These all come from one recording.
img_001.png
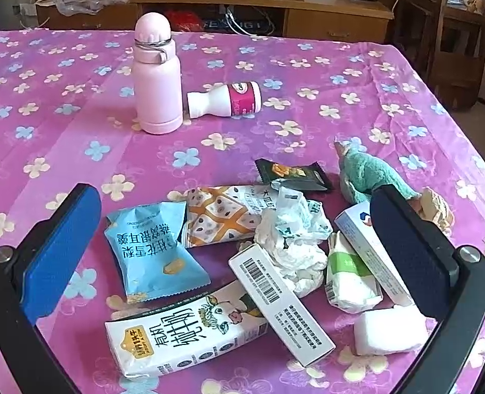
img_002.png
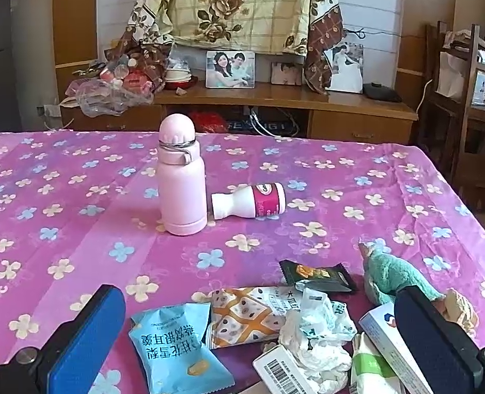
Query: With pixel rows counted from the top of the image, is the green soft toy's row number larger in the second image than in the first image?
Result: Yes.
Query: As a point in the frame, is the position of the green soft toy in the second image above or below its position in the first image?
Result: Below.
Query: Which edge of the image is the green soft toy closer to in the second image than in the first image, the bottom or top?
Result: Bottom.
